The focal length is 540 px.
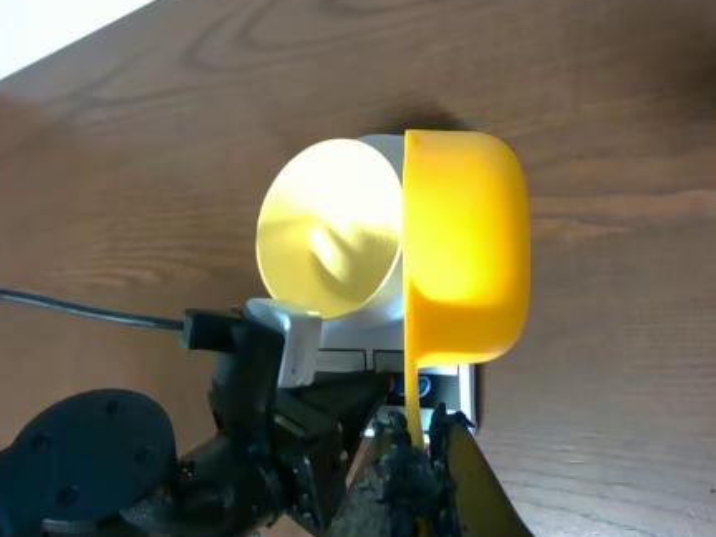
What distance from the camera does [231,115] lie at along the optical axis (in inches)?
21.87

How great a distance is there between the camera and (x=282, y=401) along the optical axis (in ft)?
1.025

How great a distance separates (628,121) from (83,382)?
602mm

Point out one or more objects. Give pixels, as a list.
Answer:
- yellow scoop (464, 241)

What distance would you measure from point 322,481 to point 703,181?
0.276 m

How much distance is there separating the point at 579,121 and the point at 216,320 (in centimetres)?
26.2

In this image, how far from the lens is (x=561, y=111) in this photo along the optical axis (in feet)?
1.171

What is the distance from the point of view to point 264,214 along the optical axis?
1.251 ft

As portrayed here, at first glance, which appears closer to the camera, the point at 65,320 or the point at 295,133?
the point at 295,133

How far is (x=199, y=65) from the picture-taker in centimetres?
59.9

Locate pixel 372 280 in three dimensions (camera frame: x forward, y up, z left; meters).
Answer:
(0.382, -0.009, -0.011)

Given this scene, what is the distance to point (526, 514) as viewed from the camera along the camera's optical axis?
1.076 feet

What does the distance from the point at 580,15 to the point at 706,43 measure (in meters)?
0.086

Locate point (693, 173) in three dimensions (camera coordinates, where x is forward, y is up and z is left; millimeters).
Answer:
(303, 57, -200)

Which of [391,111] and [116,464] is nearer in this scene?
[116,464]

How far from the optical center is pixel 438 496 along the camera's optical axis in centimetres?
7.1

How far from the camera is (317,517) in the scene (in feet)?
0.972

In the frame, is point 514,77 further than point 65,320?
No
